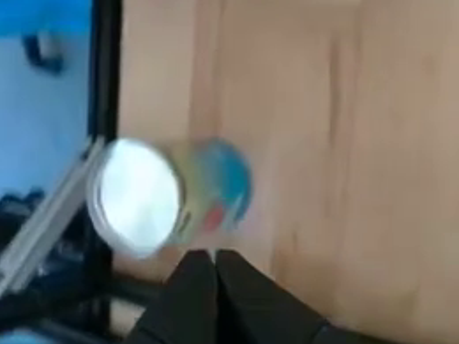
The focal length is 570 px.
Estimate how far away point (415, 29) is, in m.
0.333
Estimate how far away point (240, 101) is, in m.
0.404
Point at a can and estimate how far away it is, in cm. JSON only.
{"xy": [168, 189], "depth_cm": 32.6}
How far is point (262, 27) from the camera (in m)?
0.389
